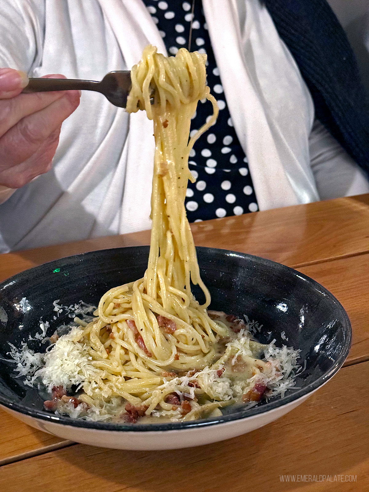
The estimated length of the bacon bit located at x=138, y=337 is 0.03 metres.
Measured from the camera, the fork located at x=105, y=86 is 0.54 metres away.
